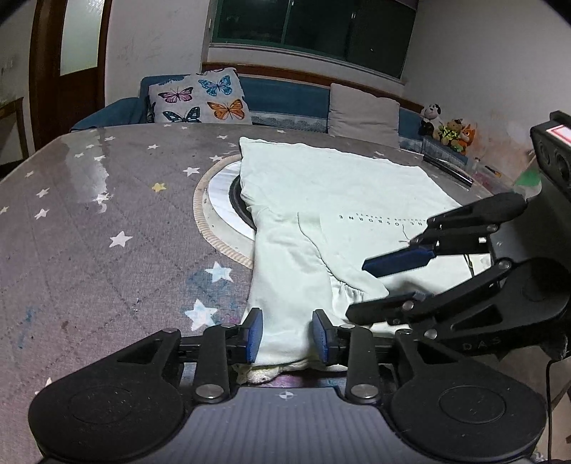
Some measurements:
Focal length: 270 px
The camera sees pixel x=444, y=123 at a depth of 187.1 cm.
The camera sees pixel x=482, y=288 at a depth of 11.1 cm.
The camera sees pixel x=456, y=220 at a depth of 17.0 cm.
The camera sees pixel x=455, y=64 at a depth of 157.5 cm.
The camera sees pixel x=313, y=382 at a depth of 15.0 cm.
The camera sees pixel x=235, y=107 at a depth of 147.0 cm.
